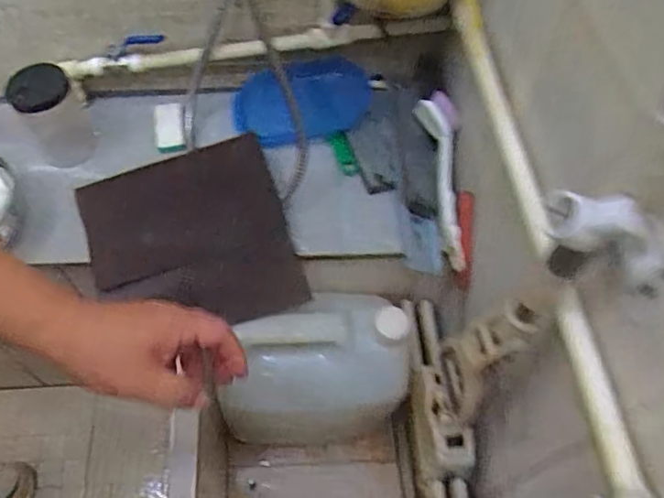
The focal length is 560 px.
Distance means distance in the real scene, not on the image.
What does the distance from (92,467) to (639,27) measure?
111.2 cm

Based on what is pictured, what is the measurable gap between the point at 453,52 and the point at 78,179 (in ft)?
1.786

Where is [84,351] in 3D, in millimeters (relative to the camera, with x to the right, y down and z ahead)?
(-174, 72, 382)

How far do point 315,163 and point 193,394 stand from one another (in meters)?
0.459

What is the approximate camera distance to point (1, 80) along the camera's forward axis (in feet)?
2.574

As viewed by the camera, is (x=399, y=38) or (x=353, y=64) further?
(x=353, y=64)

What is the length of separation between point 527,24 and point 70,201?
0.611 m

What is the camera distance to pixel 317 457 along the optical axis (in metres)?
0.910

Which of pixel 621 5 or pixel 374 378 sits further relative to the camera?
pixel 374 378

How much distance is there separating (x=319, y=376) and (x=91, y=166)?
0.445 meters

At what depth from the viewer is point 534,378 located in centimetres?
55.9

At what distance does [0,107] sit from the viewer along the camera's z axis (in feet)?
2.644

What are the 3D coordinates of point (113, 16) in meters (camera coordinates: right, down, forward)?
(-0.294, -0.312, 0.732)

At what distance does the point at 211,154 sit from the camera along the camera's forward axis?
29.50 inches

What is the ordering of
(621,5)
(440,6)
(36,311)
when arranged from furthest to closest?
(440,6) → (621,5) → (36,311)

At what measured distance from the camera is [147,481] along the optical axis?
1055 millimetres

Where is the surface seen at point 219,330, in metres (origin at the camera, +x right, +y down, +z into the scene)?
(-0.089, 0.065, 0.434)

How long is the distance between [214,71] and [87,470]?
79.2cm

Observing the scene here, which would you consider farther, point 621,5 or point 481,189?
point 481,189

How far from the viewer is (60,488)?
1.035 meters

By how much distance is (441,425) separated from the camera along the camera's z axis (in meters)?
0.692

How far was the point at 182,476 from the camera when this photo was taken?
1062 mm

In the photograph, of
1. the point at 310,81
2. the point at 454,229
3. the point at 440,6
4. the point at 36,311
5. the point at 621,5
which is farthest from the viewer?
the point at 310,81
